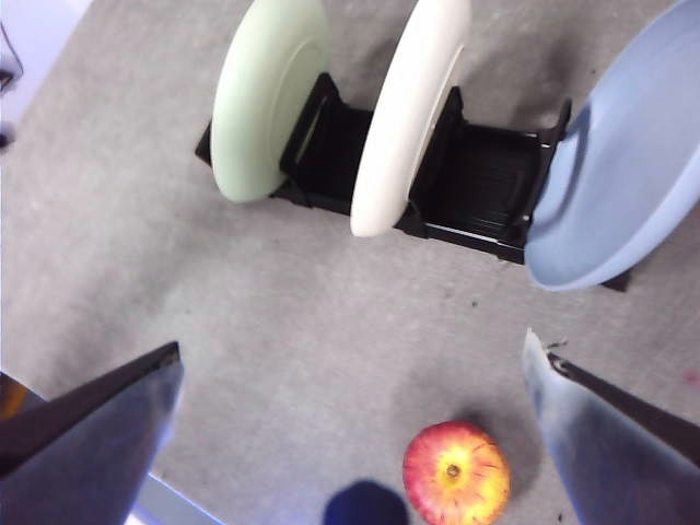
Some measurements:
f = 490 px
the apple located at (x=456, y=474) observed depth ... 63 millimetres
depth diff the surface at (x=51, y=155) - the green plate located at (x=268, y=98) ... 316 millimetres
which nearer the surface at (x=354, y=76) or the surface at (x=473, y=291) ... The surface at (x=473, y=291)
